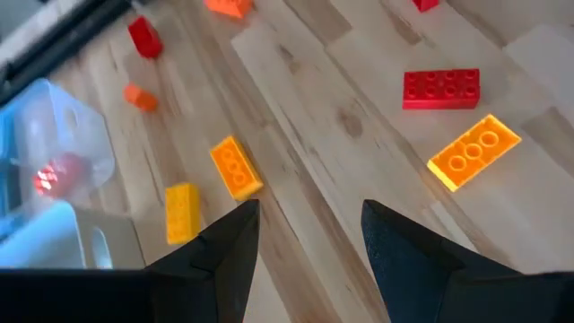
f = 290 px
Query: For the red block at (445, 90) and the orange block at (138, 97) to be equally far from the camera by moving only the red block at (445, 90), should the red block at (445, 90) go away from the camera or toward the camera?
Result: Away from the camera
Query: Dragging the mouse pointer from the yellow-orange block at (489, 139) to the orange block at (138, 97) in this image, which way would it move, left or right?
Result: Left
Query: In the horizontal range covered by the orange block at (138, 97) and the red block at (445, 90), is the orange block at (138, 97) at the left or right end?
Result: Left
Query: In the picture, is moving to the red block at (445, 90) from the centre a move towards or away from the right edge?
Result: Towards
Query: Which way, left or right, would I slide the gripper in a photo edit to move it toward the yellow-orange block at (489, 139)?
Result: Right
